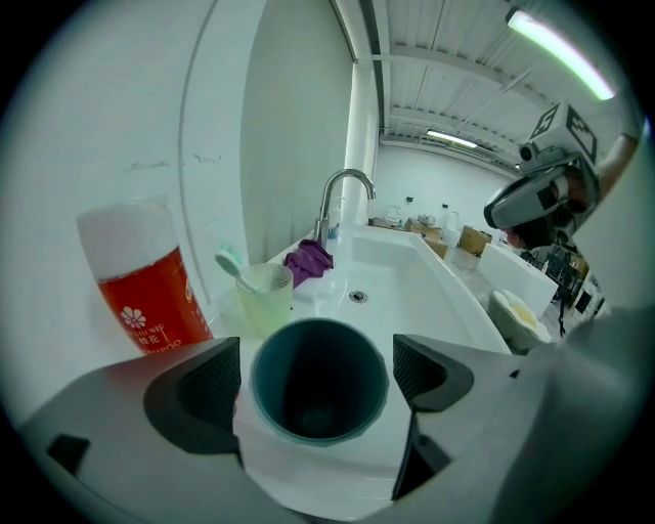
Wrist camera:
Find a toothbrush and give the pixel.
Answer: (228, 263)
